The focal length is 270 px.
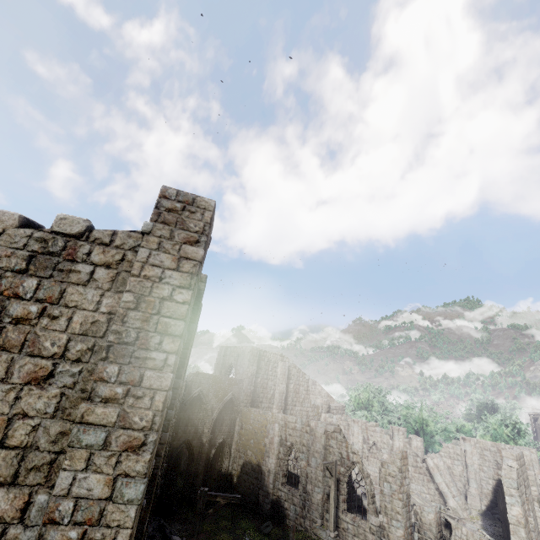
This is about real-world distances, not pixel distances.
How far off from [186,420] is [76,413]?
2071 cm

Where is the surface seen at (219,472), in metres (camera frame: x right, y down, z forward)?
(-4.54, 18.28, 24.42)

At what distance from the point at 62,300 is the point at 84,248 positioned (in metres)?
1.16

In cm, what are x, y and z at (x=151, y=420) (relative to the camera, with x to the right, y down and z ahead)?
(-211, 268, 480)

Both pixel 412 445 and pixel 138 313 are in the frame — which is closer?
pixel 138 313

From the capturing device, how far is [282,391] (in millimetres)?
31109

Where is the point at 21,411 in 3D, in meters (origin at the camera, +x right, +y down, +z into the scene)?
(-4.23, 2.41, 4.60)

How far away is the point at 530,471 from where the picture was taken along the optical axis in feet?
71.4

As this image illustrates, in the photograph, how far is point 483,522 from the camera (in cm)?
2278

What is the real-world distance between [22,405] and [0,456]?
75 centimetres

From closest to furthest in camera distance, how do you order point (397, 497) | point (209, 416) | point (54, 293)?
point (54, 293)
point (397, 497)
point (209, 416)

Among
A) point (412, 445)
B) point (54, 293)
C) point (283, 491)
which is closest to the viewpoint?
point (54, 293)

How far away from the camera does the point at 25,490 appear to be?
169 inches

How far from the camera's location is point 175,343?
5.32 metres

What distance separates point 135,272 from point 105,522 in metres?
4.11

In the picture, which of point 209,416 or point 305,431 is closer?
point 305,431

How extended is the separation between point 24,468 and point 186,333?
10.8 ft

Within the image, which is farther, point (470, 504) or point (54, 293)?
point (470, 504)

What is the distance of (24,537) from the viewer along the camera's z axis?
4.10 metres

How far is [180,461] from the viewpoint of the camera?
21062 millimetres

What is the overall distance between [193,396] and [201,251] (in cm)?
2098

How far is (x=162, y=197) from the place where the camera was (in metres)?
6.29

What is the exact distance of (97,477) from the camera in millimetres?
4355
